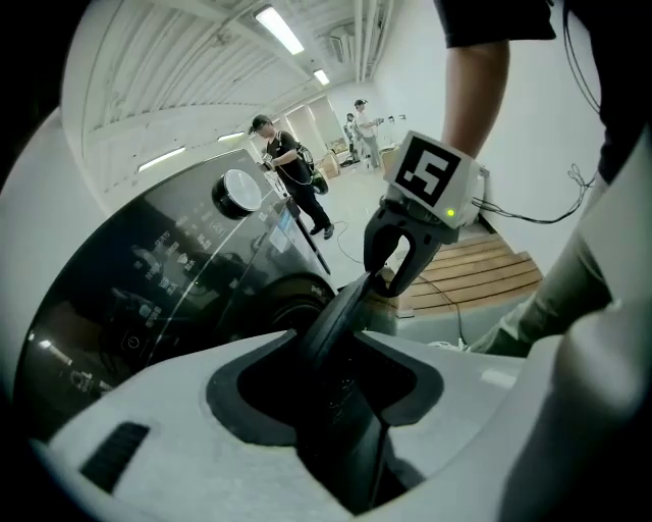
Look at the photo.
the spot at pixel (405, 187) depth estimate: 14.2 centimeters
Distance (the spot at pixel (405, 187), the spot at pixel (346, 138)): 530.7 centimeters
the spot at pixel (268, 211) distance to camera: 24.1 centimeters
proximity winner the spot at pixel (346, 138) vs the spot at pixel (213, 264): the spot at pixel (213, 264)
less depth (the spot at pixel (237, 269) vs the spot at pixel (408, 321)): the spot at pixel (237, 269)
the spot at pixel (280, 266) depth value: 24.0 centimeters
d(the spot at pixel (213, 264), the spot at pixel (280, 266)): 11.2 centimeters
